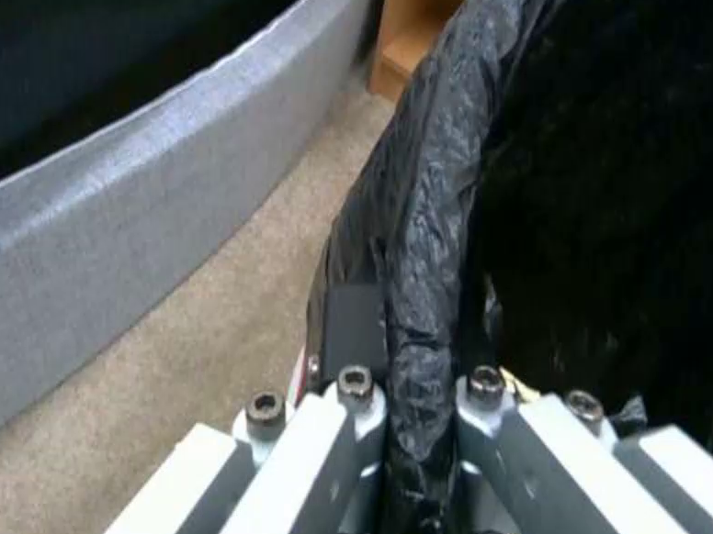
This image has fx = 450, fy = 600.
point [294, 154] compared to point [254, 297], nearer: point [254, 297]
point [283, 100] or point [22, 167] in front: point [22, 167]
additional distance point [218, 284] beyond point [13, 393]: 151 mm
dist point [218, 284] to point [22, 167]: 245 mm
